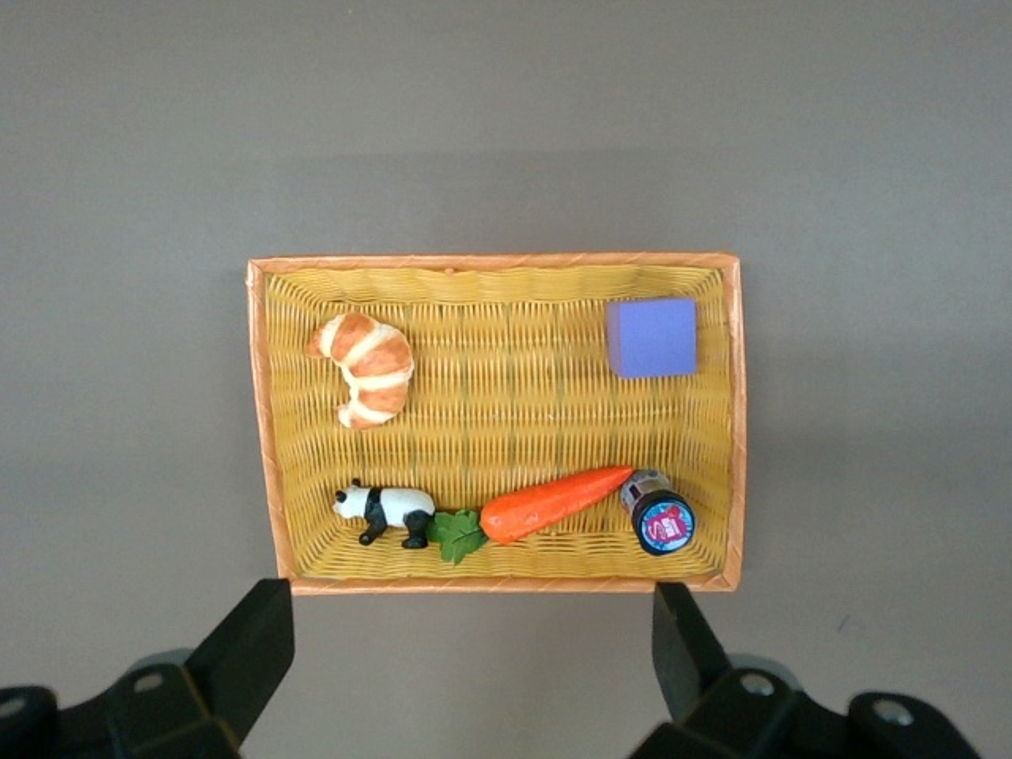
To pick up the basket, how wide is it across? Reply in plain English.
The basket: about 0.278 meters.

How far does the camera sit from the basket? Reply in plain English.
Roughly 0.558 meters.

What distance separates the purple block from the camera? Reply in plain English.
Somewhere near 0.489 meters.

